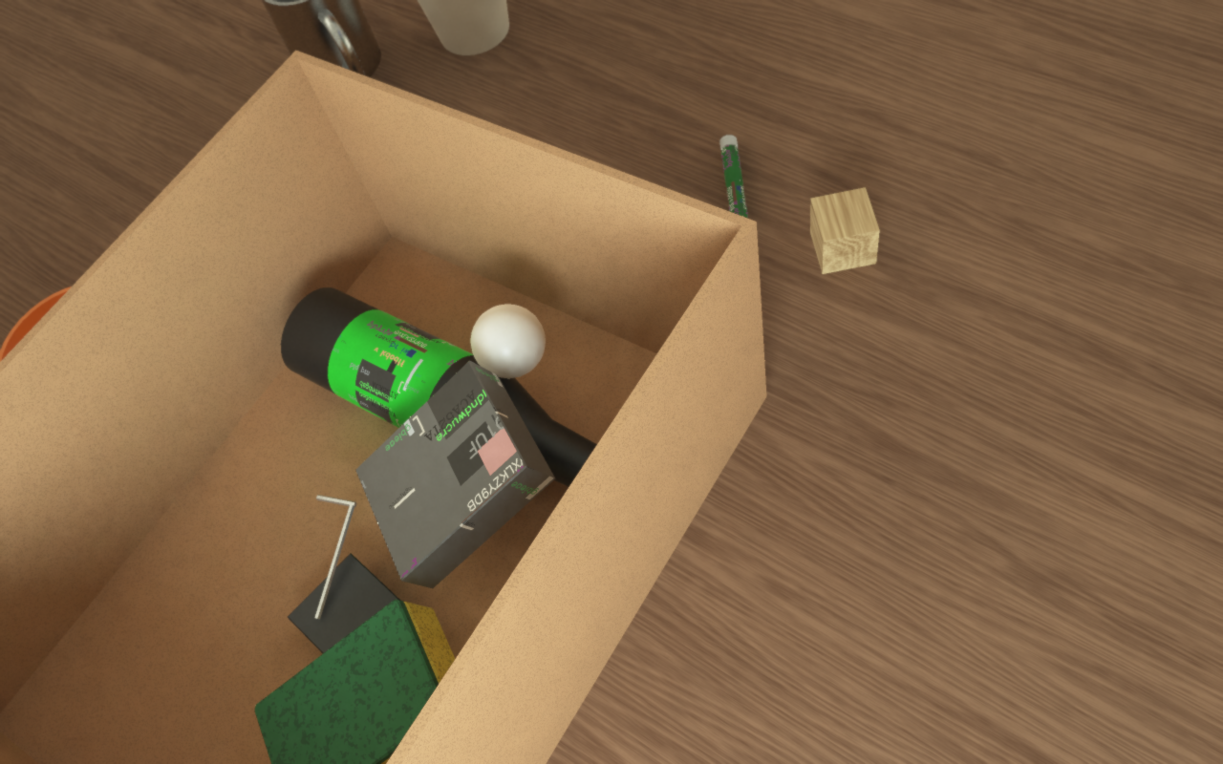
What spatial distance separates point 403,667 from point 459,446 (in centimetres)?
11.5

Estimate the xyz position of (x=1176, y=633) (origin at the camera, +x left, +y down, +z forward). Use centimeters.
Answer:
(-28.9, 12.9, 54.6)

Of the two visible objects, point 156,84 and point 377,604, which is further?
point 156,84

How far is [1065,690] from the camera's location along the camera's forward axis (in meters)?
0.540

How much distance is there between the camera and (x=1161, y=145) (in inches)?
27.52

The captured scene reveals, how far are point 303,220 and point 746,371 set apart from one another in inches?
11.72

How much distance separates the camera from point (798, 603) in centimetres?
58.4

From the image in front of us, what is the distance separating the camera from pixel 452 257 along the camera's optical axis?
72.9 cm

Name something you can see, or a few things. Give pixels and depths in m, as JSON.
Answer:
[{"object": "ball", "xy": [507, 341], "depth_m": 0.594}, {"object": "hex key", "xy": [339, 546], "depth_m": 0.605}]

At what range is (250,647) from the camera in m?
0.617

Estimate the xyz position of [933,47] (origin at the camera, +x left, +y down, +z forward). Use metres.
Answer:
(-0.233, -0.243, 0.773)

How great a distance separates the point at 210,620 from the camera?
0.629 metres

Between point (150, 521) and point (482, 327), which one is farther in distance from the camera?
point (150, 521)

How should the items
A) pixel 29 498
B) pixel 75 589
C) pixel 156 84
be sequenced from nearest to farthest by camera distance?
pixel 29 498, pixel 75 589, pixel 156 84

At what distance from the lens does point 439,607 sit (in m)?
0.611

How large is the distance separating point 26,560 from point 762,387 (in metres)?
0.428

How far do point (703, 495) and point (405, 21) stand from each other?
0.498 meters

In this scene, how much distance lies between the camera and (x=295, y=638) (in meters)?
0.615
